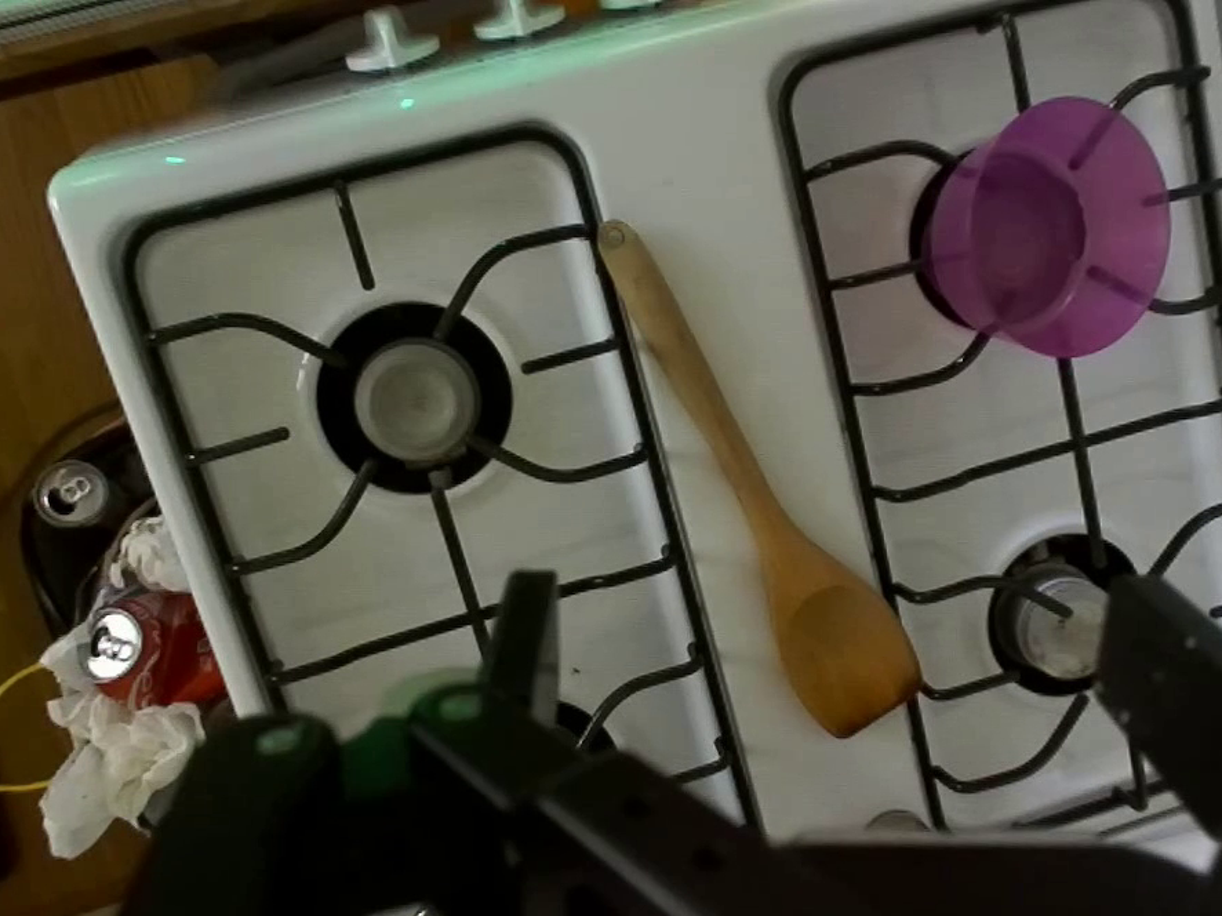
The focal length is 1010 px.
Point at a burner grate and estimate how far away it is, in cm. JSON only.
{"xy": [1131, 795], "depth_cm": 60.9}
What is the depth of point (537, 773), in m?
0.098
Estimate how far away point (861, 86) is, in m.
0.525
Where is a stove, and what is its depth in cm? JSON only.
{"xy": [414, 429], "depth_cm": 52.4}
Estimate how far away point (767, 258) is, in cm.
52.7
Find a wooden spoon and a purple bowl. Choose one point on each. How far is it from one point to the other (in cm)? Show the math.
Wooden spoon: at (850, 660), depth ≈ 55.6 cm
Purple bowl: at (1051, 215), depth ≈ 53.2 cm
Difference across the image ≈ 25.8 cm
Depth difference = 55.6 - 53.2 = 2.4 cm
Distance = sqrt(difference across the image^2 + depth difference^2) = sqrt(25.8^2 + 2.4^2) = 25.9 cm
